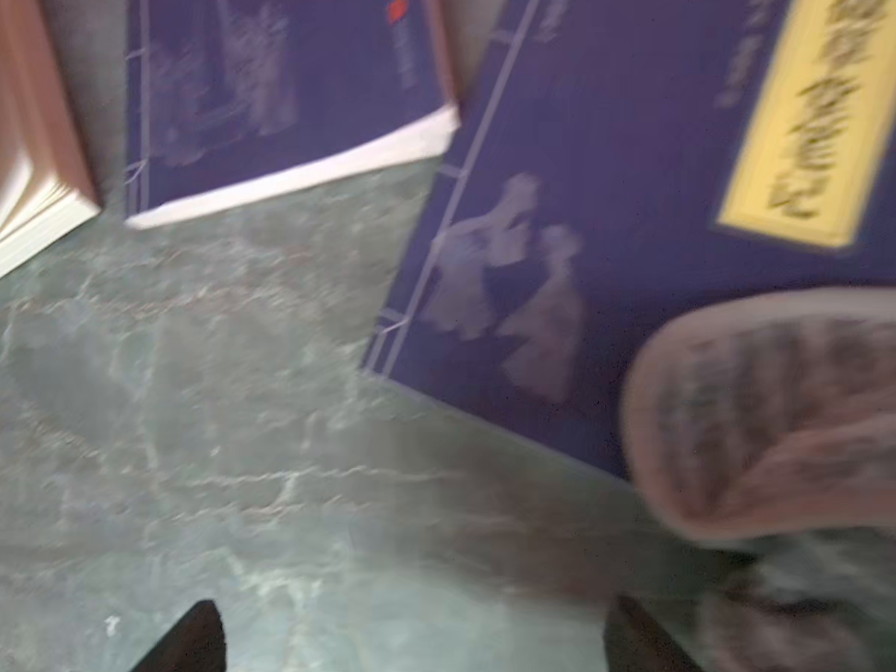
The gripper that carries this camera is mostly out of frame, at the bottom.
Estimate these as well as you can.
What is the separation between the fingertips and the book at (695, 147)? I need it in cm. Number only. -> 15.5
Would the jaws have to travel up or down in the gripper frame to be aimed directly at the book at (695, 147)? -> up
